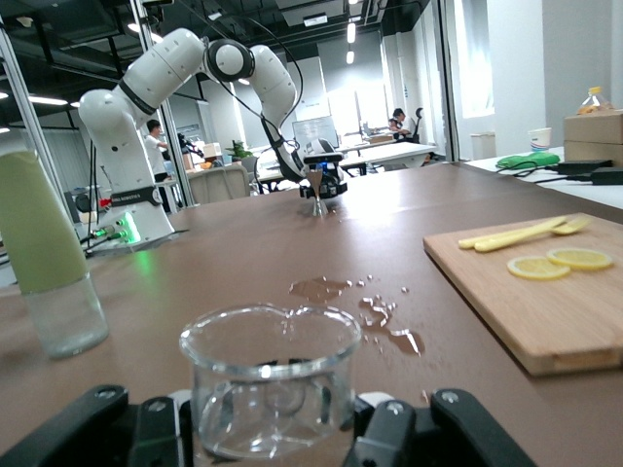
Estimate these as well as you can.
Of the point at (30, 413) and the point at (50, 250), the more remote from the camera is the point at (50, 250).
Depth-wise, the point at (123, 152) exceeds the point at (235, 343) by 763 millimeters.
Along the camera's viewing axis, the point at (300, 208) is 1134 millimeters out.
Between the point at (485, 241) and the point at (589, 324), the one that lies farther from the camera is the point at (485, 241).
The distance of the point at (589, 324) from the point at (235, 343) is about 275 millimeters.
